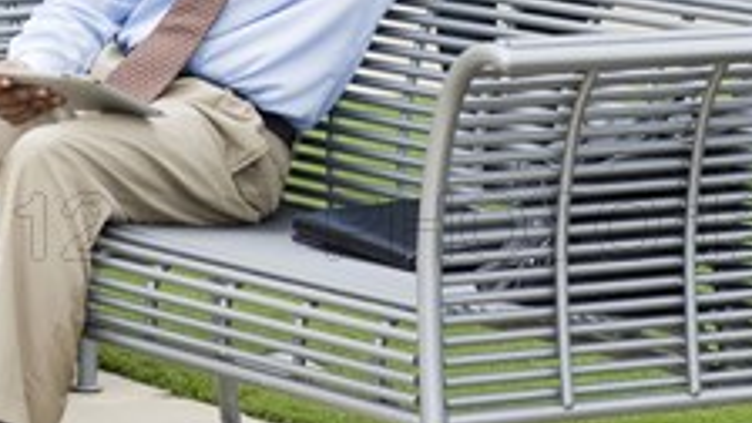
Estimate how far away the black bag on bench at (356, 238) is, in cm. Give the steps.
Endpoints: (293, 227), (417, 235)
Physical size ≈ 19.1 cm
Apparent size = √((417 - 293)² + (235 - 227)²) = 124 px
Focal length ≈ 8380 px
Distance = focal length · physical size / apparent size = 8380 · 19.1 / 124 = 1290.8 cm
